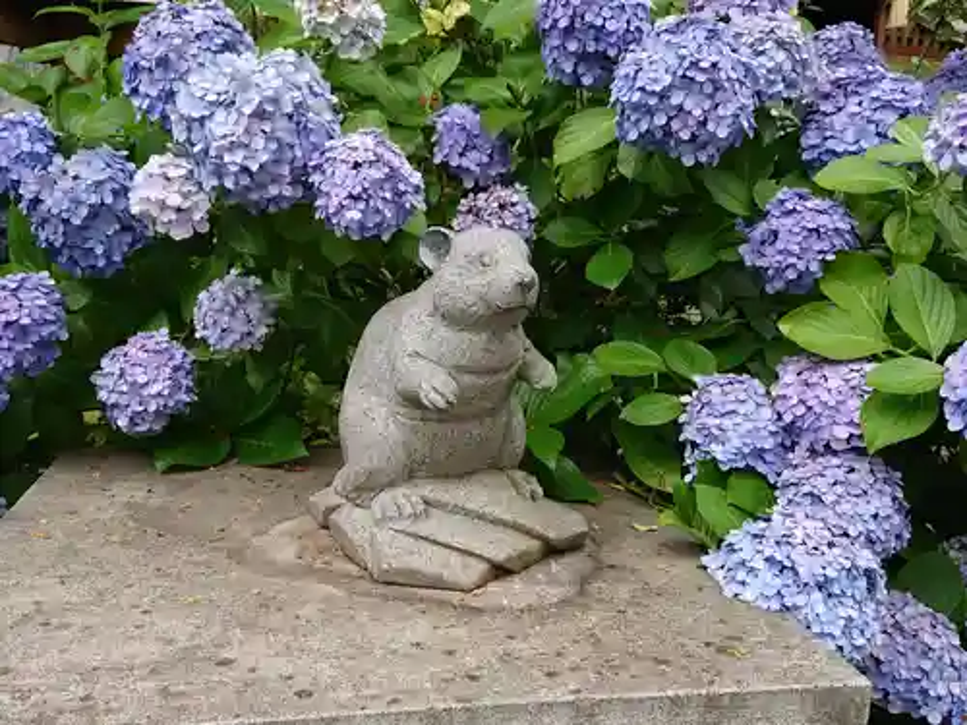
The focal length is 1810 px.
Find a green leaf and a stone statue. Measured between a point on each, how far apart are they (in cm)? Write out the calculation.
Green leaf: at (834, 331), depth ≈ 213.2 cm
Stone statue: at (445, 426), depth ≈ 201.8 cm
Difference across the image ≈ 46.9 cm
Depth difference = 213.2 - 201.8 = 11.4 cm
Total distance = √(difference across the image² + depth difference²) = √(46.9² + 11.4²) = 48.3 cm
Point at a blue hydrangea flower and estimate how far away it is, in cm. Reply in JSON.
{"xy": [805, 579], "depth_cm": 191.4}
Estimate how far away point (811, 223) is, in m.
2.19
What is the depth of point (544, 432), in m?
2.25
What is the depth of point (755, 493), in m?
2.10
